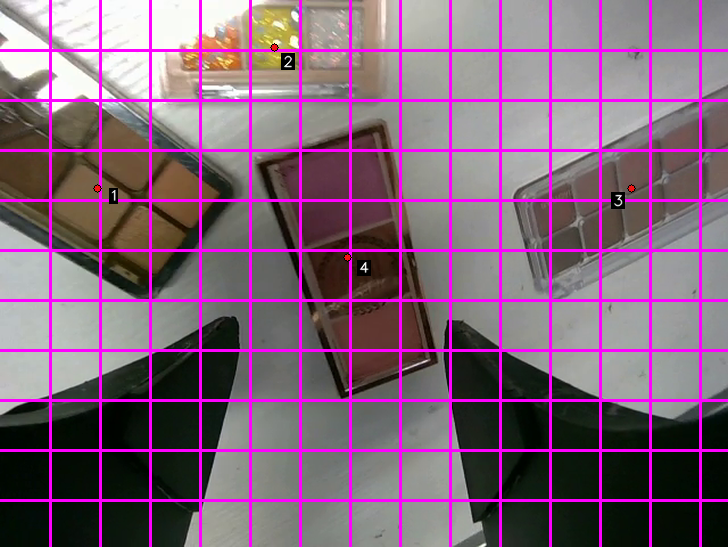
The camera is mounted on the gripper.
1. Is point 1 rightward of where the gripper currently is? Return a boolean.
False
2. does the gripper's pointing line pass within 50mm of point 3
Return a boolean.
False
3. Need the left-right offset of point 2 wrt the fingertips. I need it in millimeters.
left: 20
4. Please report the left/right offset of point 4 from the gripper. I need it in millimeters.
right: 2
